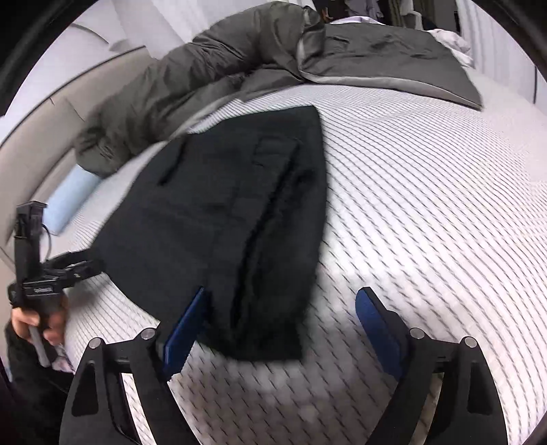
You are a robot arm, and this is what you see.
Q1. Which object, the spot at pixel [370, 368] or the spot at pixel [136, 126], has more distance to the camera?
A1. spot at pixel [136, 126]

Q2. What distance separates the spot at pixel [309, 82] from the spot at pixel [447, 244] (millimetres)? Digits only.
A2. 498

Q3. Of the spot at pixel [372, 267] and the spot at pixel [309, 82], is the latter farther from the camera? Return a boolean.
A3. True

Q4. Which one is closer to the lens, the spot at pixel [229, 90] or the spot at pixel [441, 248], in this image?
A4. spot at pixel [441, 248]

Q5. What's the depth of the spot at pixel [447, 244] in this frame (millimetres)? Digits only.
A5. 121

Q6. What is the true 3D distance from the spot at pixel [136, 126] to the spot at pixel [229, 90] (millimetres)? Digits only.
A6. 316

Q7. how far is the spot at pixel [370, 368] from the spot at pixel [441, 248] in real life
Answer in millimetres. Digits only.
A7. 99

